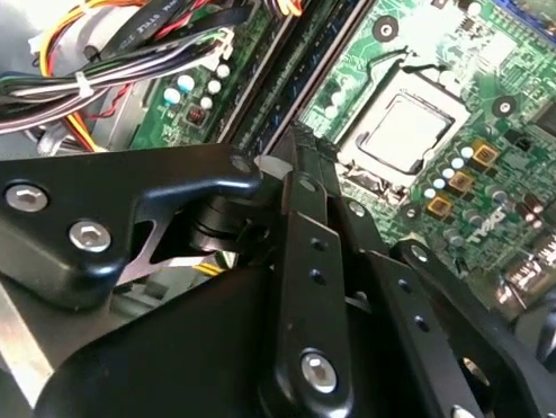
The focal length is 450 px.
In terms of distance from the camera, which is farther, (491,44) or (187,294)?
(491,44)

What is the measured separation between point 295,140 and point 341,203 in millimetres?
34

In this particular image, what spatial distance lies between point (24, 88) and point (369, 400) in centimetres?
14.0

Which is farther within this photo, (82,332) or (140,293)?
(140,293)

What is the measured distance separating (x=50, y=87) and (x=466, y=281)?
0.26 m

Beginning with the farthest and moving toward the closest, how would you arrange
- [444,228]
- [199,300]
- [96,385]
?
[444,228] → [199,300] → [96,385]

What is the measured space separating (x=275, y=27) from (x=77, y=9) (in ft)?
0.28

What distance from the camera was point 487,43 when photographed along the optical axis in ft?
0.67

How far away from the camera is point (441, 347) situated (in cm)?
8.0

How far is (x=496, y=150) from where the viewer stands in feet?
0.77

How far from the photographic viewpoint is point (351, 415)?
68mm

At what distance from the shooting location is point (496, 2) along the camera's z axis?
0.19 meters

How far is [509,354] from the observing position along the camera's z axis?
0.312 ft

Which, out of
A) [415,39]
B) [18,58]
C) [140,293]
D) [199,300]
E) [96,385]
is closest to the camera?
[96,385]

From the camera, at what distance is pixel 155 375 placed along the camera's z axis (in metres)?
0.06

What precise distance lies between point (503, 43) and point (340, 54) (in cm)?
7.7

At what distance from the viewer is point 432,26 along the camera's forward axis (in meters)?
0.20

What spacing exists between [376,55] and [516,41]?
2.55 inches

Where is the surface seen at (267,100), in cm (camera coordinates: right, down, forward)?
(-0.5, -5.2, 21.2)

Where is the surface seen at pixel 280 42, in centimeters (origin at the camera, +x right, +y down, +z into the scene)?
(0.1, -7.4, 19.5)

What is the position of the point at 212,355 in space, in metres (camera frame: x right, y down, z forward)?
(-0.010, 0.022, 0.067)

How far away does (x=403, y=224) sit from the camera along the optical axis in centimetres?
26.3
